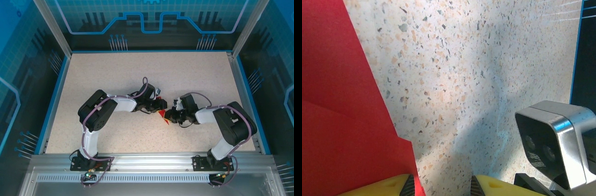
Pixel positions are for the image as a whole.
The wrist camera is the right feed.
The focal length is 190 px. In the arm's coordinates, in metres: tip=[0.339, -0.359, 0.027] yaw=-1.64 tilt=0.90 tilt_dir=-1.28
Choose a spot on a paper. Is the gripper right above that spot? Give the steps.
Paper: pixel (328, 119)
Where the gripper would land: (418, 172)
Offset right in the picture ≈ -0.043 m
Offset up in the picture ≈ 0.037 m
Picture right, in the arm's axes = (cos(yaw), sin(yaw)) = (cos(-1.64), sin(-1.64)) = (-0.069, -0.998)
Picture up, in the arm's axes = (-sin(yaw), cos(yaw)) = (0.998, -0.069)
Move = offset right × picture right + offset up × picture up = -0.043 × (-0.069, -0.998) + 0.037 × (0.998, -0.069) = (0.040, 0.040) m
Goal = tip + move = (0.339, -0.359) + (0.040, 0.040) = (0.379, -0.319) m
Distance to move = √(0.040² + 0.040²) = 0.057 m
Lined up (within 0.02 m)? 0.057 ≥ 0.02, so no
